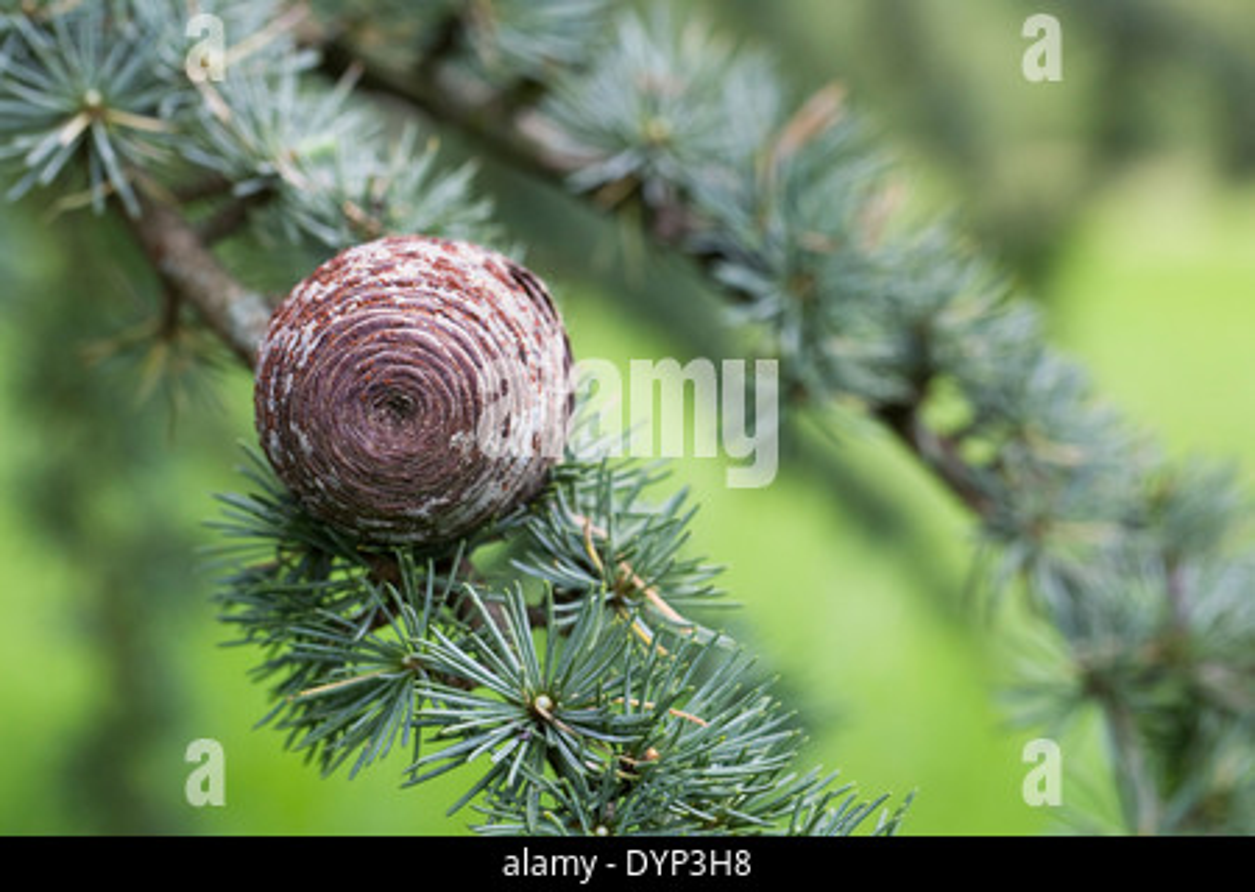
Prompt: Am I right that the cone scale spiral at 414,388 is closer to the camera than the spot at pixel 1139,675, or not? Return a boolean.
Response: True

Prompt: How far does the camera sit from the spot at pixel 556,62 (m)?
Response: 0.453

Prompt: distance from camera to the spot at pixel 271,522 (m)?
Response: 0.340

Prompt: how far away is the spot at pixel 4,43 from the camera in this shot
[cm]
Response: 37.3

